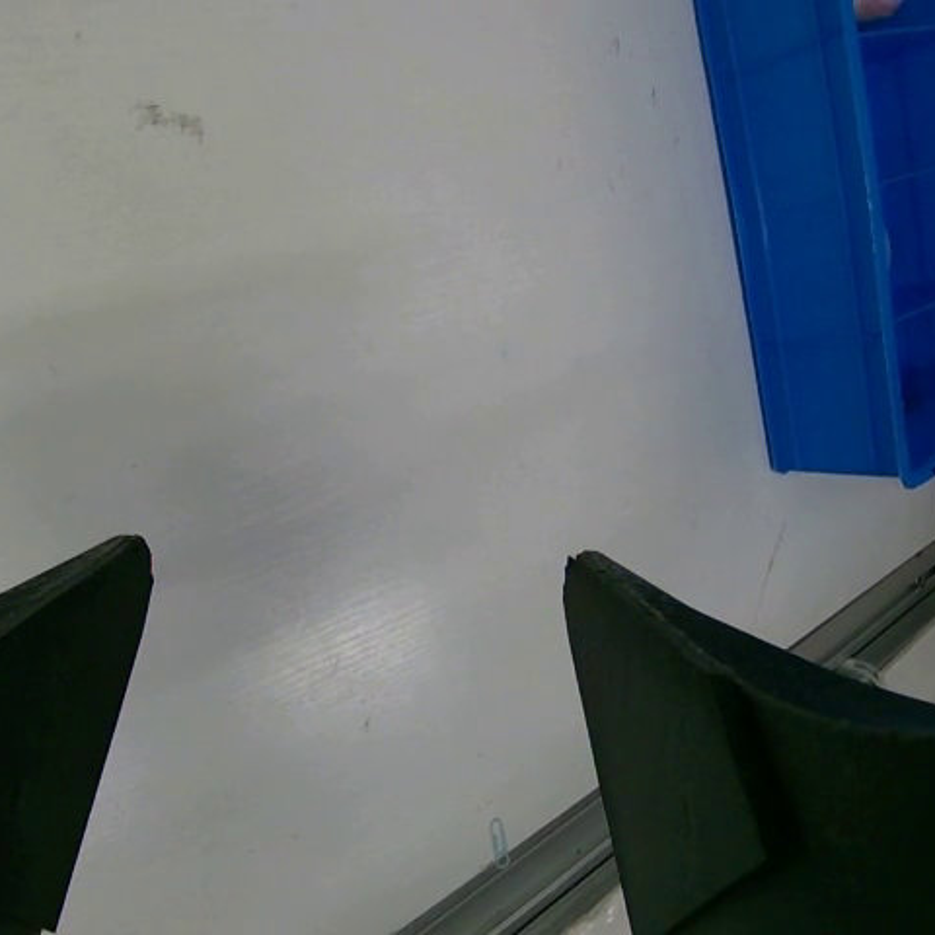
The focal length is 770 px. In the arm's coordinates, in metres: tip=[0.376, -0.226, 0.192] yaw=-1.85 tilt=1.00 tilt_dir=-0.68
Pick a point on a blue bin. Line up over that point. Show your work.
Blue bin: at (861, 135)
Going straight down, the gripper lands at: (138, 515)
Error right in the image ≈ 0.345 m
Error up in the image ≈ 0.195 m
Image right, in the arm's axes = (cos(yaw), sin(yaw)) = (cos(-1.85), sin(-1.85)) = (-0.276, -0.961)
Image up, in the arm's axes = (-sin(yaw), cos(yaw)) = (0.961, -0.276)
Move = error right × image right + error up × image up = 0.345 × (-0.276, -0.961) + 0.195 × (0.961, -0.276) = (0.092, -0.385) m
Target = tip + move = (0.376, -0.226) + (0.092, -0.385) = (0.468, -0.611) m
Length of the move = √(0.092² + (-0.385)²) = 0.396 m
Lined up before the move (within 0.02 m)? 0.396 ≥ 0.02, so no
